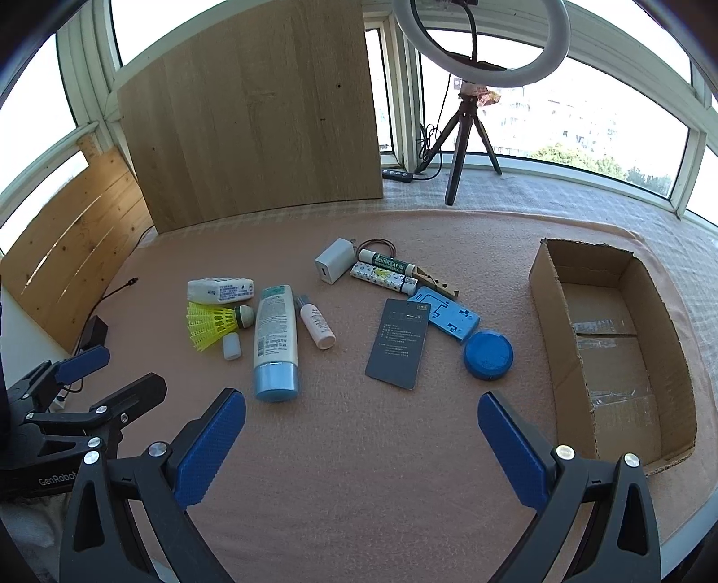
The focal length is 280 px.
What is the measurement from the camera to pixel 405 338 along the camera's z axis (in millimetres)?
276

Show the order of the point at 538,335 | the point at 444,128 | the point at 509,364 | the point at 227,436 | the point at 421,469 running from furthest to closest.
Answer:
the point at 444,128 → the point at 538,335 → the point at 509,364 → the point at 421,469 → the point at 227,436

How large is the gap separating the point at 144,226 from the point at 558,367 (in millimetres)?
901

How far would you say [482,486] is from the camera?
0.181 meters

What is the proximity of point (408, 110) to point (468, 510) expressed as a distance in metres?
0.581

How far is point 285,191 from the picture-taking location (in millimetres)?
462

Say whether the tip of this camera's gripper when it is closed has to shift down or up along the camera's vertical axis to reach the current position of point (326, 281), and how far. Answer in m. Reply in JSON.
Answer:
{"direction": "up", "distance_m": 0.073}

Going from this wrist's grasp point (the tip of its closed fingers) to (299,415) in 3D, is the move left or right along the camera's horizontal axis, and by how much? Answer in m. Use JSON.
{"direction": "left", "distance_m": 0.059}

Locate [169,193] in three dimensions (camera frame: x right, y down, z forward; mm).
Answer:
(-426, -264, 468)

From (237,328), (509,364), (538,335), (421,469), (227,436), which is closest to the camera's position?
(227,436)

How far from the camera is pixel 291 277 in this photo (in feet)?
1.185

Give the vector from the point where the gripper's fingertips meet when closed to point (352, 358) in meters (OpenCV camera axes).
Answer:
(-0.009, 0.011, 0.146)

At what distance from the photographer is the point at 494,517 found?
6.33 inches

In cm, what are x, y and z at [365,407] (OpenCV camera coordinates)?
(0.5, 8.8, 24.2)

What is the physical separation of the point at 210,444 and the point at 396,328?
230mm

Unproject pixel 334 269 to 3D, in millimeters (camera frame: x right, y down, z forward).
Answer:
(-30, -50, 330)

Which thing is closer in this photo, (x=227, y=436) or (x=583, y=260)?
(x=227, y=436)

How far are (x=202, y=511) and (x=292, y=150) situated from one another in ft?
1.722

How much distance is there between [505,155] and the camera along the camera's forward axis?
0.497 metres

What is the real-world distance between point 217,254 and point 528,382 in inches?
19.28

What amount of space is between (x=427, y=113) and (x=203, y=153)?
1.452 ft

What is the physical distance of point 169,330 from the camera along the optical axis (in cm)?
33.7

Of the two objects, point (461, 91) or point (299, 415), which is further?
point (461, 91)

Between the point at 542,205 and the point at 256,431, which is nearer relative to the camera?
the point at 256,431

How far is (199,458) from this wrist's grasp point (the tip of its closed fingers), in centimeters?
8.2

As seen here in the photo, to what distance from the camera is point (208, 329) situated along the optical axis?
282 mm

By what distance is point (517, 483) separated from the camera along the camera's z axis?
0.065 metres
